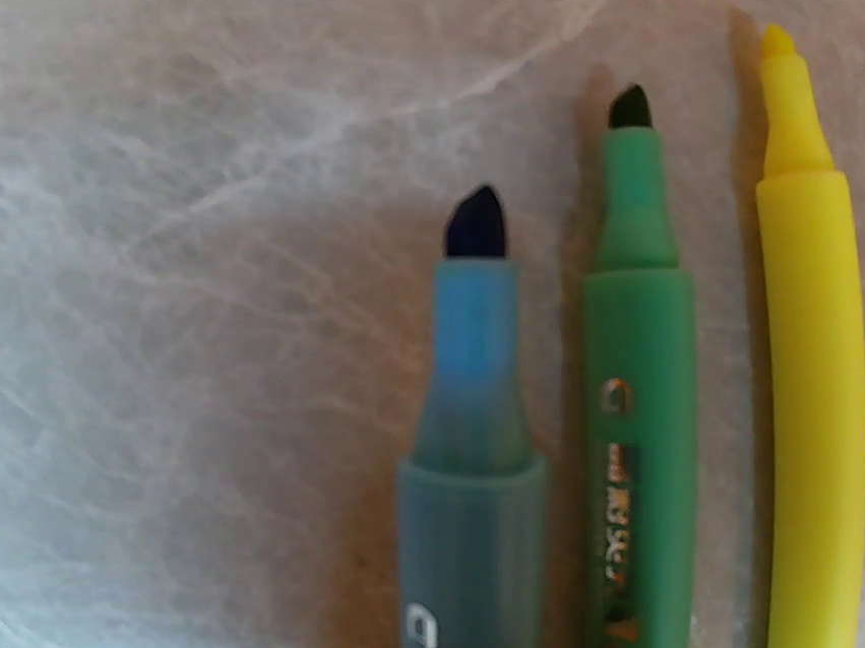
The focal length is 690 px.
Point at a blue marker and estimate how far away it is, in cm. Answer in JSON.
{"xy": [472, 482], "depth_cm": 6.1}
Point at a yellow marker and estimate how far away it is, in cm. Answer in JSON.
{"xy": [806, 215], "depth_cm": 8.8}
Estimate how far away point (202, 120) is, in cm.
9.0
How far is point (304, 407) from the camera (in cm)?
9.2
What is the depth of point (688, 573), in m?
0.084
